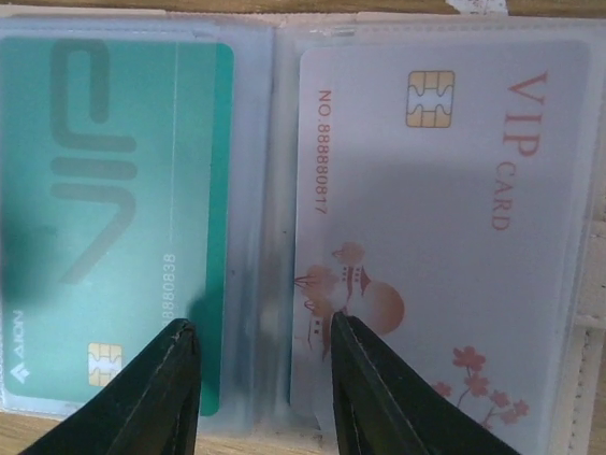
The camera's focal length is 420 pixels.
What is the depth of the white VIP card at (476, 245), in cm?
8.4
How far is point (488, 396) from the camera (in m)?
0.089
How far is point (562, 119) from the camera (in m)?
0.081
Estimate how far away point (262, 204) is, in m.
0.093
